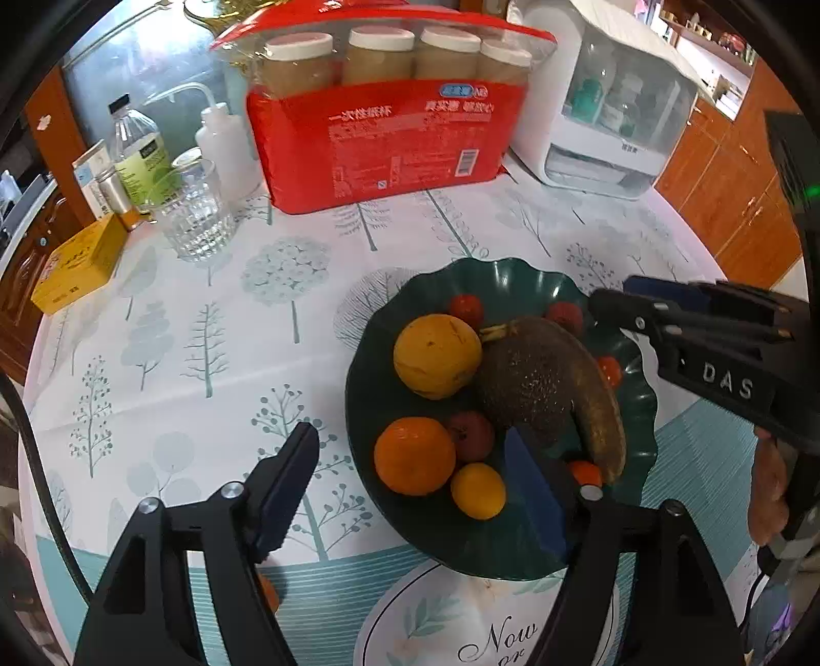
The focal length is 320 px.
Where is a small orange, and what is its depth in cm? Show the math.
Location: (414, 454)
Endpoints: (373, 456), (455, 456)
Size in pixels = 455 - 373 = 82 px
Actual size ≈ 4.5 cm
Depth = focal length × actual size / size in pixels = 320 × 4.5 / 82 = 17.6 cm
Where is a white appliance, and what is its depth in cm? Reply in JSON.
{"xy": [613, 130], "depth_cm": 26.9}
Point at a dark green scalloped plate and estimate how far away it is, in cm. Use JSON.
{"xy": [499, 546], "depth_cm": 16.0}
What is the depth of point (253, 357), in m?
0.228
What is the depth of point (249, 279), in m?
0.264
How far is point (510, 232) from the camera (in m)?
0.311
